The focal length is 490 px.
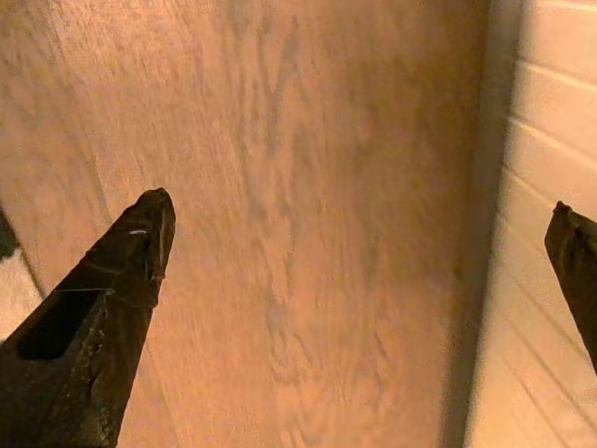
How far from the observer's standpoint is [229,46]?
414mm

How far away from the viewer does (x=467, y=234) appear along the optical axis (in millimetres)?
533

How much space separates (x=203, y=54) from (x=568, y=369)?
1.276 ft

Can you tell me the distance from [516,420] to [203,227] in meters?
0.37

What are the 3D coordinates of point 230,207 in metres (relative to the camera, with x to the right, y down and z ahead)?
(-0.065, -0.016, 0.480)

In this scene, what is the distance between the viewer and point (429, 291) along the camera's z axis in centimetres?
56.1

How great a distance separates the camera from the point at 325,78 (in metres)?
0.44

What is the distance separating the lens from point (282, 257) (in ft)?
1.69

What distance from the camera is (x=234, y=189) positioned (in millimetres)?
472

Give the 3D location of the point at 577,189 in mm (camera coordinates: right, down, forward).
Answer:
(195, -24, 333)

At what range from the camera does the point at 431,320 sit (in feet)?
1.91

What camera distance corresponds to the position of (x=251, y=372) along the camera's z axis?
0.58 meters

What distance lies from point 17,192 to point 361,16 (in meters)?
0.34

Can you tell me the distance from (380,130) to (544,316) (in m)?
0.22

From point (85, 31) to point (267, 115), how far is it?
158 mm

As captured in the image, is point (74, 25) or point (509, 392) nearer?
point (74, 25)

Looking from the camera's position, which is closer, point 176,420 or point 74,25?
point 74,25

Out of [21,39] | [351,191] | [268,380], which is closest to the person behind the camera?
[21,39]

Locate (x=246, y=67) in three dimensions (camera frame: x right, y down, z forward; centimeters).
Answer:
(-4.3, -13.2, 42.3)

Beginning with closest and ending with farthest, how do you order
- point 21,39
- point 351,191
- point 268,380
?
point 21,39
point 351,191
point 268,380

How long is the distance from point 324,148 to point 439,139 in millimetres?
114

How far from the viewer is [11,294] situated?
484 mm
